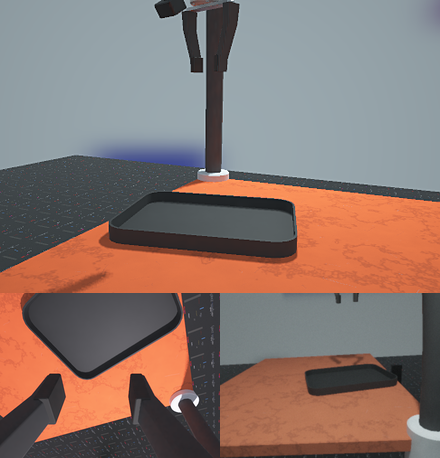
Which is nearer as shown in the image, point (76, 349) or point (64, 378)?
point (76, 349)

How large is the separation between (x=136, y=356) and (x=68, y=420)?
359 millimetres

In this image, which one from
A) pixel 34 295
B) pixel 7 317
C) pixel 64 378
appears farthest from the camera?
pixel 64 378

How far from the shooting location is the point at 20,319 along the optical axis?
0.343 meters

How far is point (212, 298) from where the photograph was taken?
110.6 cm

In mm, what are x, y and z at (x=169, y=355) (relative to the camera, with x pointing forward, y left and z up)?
(396, -166, 56)

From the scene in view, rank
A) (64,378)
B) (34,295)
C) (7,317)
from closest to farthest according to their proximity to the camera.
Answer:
(34,295) → (7,317) → (64,378)

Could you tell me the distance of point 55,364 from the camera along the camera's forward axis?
0.411m

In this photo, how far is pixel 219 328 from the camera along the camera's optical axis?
1.233 m

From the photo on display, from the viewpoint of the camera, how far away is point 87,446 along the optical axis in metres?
2.264

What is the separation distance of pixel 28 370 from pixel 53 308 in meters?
0.205

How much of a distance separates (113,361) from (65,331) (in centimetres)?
14.9

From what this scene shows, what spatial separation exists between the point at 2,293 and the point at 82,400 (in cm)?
35.2

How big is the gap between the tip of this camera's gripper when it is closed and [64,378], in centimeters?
35.7

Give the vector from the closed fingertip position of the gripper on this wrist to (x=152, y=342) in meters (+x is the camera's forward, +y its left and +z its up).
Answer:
(0.241, -0.114, 0.089)

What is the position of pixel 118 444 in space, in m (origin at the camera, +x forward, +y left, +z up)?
(2.226, -0.137, -1.079)

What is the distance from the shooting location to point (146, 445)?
2.248 m

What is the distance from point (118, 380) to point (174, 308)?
0.239m

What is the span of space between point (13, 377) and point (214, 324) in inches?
58.45

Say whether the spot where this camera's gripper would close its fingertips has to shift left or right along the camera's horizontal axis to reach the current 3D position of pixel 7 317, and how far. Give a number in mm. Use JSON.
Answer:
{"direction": "left", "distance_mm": 234}

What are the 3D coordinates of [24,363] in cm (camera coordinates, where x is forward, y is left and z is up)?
(40.9, 24.8, 3.6)

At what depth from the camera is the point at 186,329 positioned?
1240 millimetres

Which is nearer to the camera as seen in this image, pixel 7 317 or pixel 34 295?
pixel 34 295

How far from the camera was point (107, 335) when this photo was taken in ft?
1.189

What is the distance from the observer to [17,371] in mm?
425

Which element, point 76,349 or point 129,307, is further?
point 76,349
